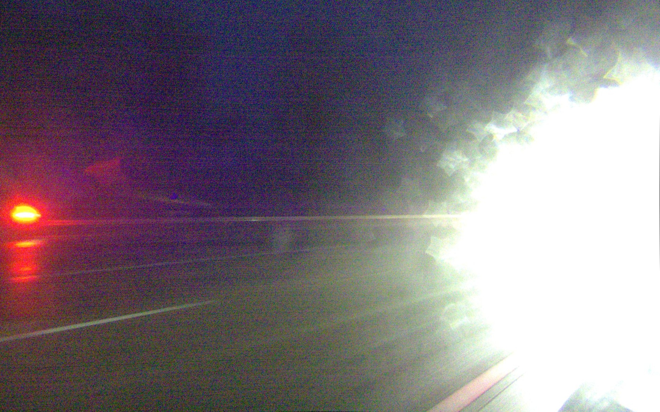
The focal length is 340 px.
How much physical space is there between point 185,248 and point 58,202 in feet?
31.0

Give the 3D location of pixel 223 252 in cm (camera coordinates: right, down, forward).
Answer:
(-300, 141, 998)

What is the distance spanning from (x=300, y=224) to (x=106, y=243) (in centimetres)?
1856

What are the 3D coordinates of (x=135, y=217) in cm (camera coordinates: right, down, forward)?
(-1283, 99, 2300)

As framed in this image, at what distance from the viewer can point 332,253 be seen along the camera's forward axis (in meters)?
10.0

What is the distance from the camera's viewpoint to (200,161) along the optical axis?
4164 cm

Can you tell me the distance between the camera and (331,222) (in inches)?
1235

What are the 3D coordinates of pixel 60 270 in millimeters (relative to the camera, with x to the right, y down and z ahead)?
(-5517, 1372, 7108)

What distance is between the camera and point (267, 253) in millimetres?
10061

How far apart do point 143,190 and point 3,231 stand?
1945cm

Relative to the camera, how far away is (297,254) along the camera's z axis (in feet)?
31.4

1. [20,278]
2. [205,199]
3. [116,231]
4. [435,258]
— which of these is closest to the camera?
[20,278]

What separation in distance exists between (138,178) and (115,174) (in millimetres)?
2926

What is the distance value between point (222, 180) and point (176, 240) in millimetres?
45500

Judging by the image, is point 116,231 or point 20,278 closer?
point 20,278

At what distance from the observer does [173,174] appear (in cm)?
4353

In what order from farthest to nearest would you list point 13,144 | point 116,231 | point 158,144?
point 158,144
point 13,144
point 116,231

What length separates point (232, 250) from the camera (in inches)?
388

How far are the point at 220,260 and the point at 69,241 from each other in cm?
653

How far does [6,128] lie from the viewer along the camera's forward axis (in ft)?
95.6

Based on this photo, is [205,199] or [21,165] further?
[205,199]

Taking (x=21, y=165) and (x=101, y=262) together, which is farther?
(x=21, y=165)

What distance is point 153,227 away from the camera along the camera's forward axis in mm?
23543
